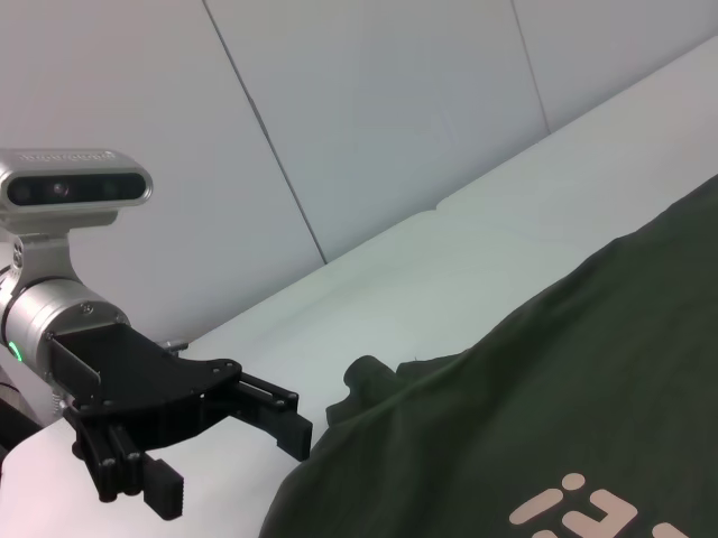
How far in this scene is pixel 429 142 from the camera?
35.63 inches

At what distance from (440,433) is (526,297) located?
0.181 metres

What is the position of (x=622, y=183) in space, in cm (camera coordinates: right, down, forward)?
(27.6, -9.5, 73.3)

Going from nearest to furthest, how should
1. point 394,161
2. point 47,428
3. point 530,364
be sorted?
point 530,364 < point 47,428 < point 394,161

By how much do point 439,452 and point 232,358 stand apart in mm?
338

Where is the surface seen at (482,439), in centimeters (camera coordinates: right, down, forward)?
(8.0, 11.4, 46.0)

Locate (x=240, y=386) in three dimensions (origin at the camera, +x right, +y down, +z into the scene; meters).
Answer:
(-0.069, 0.064, 0.378)

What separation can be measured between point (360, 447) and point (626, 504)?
0.190m

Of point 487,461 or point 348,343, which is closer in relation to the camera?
point 487,461

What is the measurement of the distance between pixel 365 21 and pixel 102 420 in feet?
2.066

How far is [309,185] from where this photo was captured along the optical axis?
852 millimetres

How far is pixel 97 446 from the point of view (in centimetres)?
31.5

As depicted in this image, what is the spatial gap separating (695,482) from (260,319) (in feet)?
1.738

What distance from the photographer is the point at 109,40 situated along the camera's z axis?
714 mm

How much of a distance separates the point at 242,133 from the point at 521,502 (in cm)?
54.9

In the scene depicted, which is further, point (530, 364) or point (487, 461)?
point (530, 364)

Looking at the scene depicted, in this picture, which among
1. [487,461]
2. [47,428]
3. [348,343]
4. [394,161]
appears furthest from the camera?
[394,161]

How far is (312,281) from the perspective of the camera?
843 mm

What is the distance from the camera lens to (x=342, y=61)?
823mm

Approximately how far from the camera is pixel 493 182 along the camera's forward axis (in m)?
0.895

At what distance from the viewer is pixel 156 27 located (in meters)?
0.728

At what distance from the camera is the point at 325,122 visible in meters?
0.837

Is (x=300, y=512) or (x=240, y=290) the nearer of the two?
(x=300, y=512)
